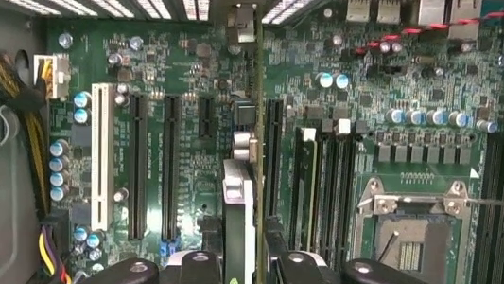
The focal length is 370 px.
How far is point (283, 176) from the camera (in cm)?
23.3
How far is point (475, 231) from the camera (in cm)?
24.3
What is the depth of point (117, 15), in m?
0.206
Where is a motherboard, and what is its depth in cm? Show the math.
Pixel: (382, 115)
Endpoints: (50, 128), (485, 153)
Apparent span = sqrt((485 - 50)^2 + (153 - 128)^2) = 436 px
Physical span ≈ 27.5 cm
Distance from the camera = focal length * physical span / apparent span = 370 * 27.5 / 436 = 23.3 cm
